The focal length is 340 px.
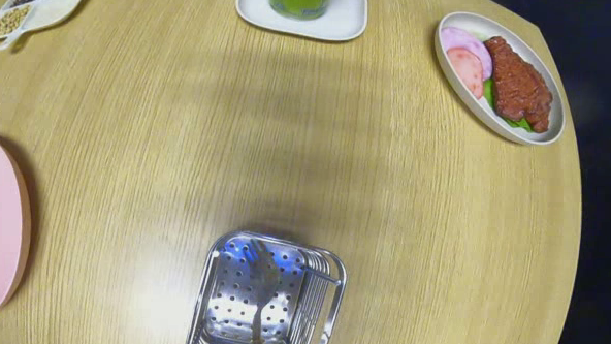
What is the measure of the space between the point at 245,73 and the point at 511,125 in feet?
0.95

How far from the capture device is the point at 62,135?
25.5 cm

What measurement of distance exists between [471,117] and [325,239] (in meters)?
0.22

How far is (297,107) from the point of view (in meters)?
0.30

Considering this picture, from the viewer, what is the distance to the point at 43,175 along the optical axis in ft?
0.80

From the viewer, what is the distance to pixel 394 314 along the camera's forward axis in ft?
0.87

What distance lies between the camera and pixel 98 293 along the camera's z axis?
0.22 metres

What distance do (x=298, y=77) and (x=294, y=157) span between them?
0.299 ft

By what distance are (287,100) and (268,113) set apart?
0.073 ft

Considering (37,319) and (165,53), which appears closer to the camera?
(37,319)

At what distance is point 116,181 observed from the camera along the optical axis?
25.4 cm

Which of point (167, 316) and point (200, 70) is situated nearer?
point (167, 316)

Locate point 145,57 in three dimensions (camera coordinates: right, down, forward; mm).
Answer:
(-149, -138, 291)

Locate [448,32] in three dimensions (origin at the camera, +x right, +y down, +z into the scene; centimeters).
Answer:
(16.8, -19.4, 33.8)

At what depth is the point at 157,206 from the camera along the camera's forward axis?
25.4cm

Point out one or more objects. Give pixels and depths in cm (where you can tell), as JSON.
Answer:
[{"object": "divided snack dish", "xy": [45, 0]}, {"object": "white coaster", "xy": [347, 18], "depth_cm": 33.6}, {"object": "fork", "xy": [257, 341]}, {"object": "wire cutlery holder", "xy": [312, 341]}]

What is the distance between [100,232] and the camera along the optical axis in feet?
0.78

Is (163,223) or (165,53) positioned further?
(165,53)
